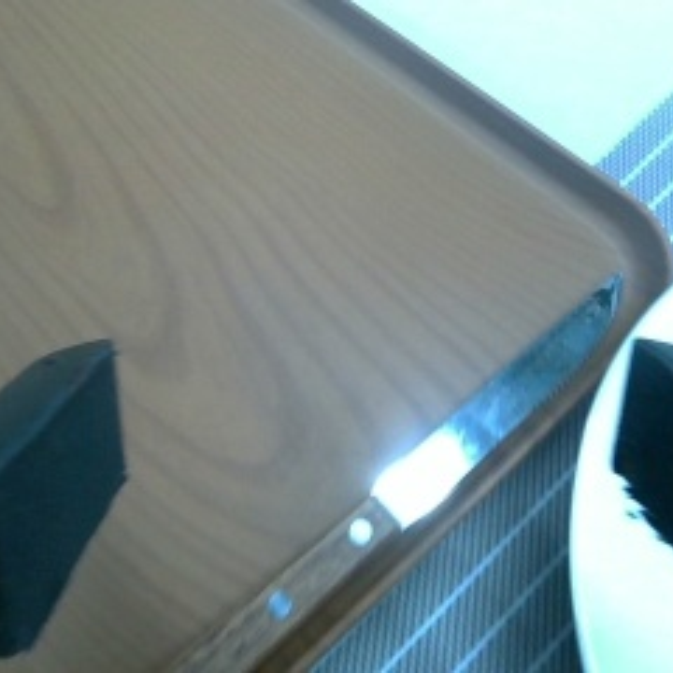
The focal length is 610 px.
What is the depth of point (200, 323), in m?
0.20
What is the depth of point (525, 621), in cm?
15.9
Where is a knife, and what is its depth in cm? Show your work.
Position in the image: (483, 413)
Opposite edges: (391, 464), (429, 508)
Size in pixels = √((429 - 391)² + (508 - 464)²) = 58 px
Actual size ≈ 1.6 cm
Distance = focal length × actual size / size in pixels = 610 × 1.6 / 58 = 16.8 cm
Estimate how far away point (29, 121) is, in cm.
24.4
